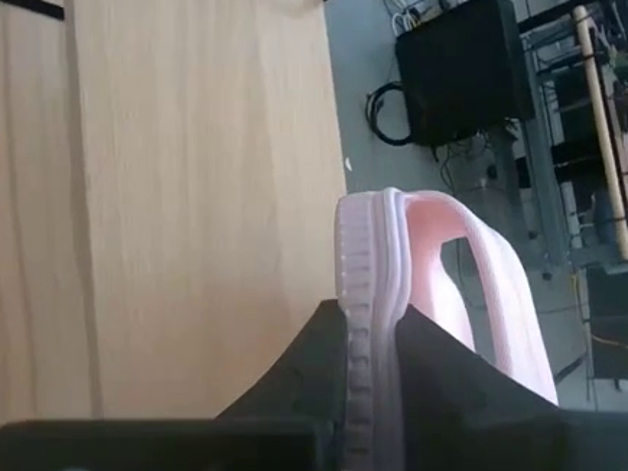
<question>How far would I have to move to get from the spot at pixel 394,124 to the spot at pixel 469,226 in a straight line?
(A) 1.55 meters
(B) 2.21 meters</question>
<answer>B</answer>
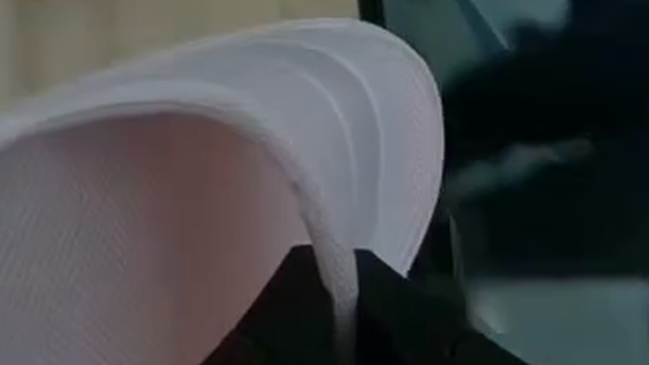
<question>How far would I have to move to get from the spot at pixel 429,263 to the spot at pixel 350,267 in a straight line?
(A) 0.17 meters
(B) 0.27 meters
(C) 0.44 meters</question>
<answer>B</answer>
